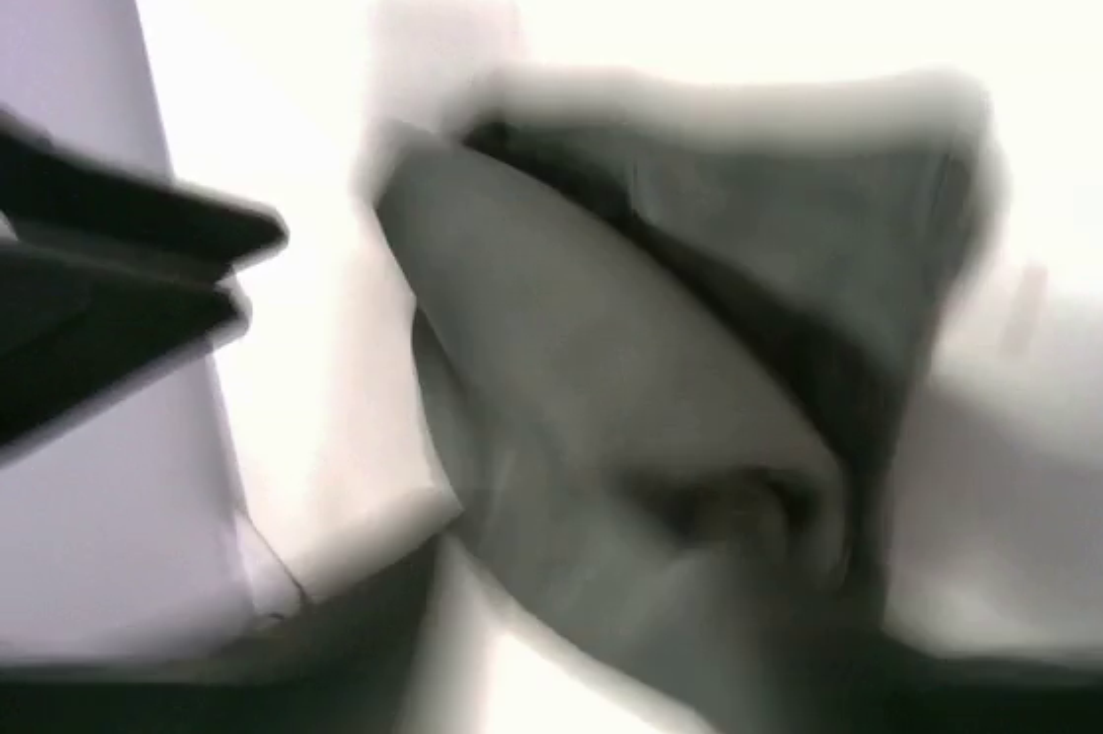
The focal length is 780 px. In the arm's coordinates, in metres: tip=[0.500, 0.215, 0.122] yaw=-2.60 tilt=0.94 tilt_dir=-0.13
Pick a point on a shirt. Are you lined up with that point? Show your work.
Shirt: at (671, 367)
Going straight down, the gripper lands at: (866, 397)
Error right in the picture ≈ -0.044 m
Error up in the picture ≈ 0.005 m
Picture right, in the arm's axes = (cos(yaw), sin(yaw)) = (cos(-2.60), sin(-2.60)) = (-0.857, -0.516)
Picture up, in the arm's axes = (-sin(yaw), cos(yaw)) = (0.516, -0.857)
Move = error right × picture right + error up × picture up = -0.044 × (-0.857, -0.516) + 0.005 × (0.516, -0.857) = (0.040, 0.018) m
New position = tip + move = (0.500, 0.215) + (0.040, 0.018) = (0.540, 0.233) m
Distance to move = √(0.040² + 0.018²) = 0.044 m
Lined up (within 0.02 m)? 0.044 ≥ 0.02, so no
